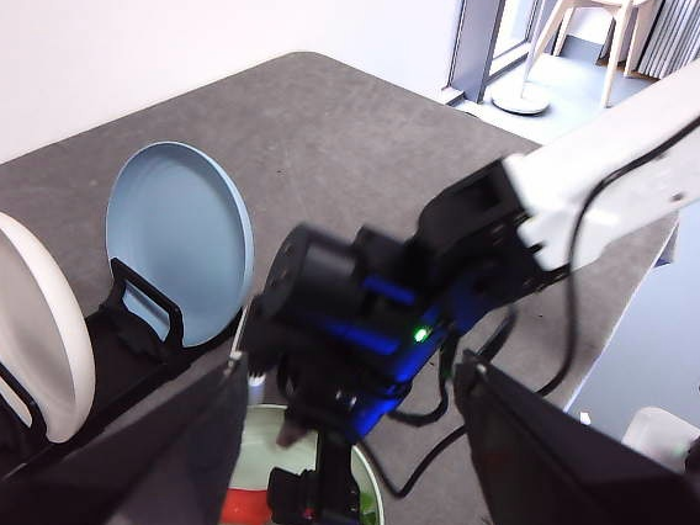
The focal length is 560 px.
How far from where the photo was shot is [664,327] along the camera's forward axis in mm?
1680

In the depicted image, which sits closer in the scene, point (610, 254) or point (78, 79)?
point (610, 254)

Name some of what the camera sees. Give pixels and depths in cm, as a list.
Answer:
- cream plate [12,318]: 50.4 cm
- blue plate [181,250]: 58.1 cm

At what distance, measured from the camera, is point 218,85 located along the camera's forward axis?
105.6 centimetres

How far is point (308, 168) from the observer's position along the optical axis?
0.863 m

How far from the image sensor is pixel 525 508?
9.6cm

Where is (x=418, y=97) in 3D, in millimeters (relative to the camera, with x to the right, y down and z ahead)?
(130, -314, 1063)

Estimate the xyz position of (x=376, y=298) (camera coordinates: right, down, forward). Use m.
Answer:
(0.015, 0.020, 0.306)

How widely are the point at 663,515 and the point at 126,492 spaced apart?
6.6 centimetres

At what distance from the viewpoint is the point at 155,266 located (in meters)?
0.594

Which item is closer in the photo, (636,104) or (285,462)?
(636,104)

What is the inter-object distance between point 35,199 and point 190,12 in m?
0.426

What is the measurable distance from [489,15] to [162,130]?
5.851ft

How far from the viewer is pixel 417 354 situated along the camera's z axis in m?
0.324

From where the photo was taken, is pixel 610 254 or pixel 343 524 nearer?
pixel 343 524

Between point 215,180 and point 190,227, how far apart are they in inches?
2.67

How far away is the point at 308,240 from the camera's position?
294mm

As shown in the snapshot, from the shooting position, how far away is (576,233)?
294mm
